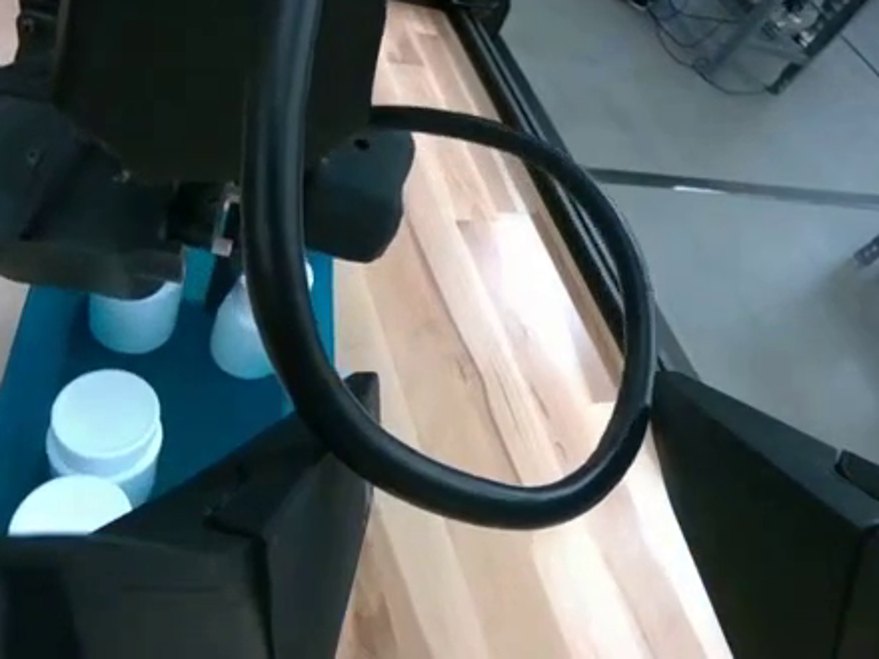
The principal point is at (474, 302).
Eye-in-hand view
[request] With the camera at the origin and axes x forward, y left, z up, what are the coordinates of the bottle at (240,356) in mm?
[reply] [326, 114, -30]
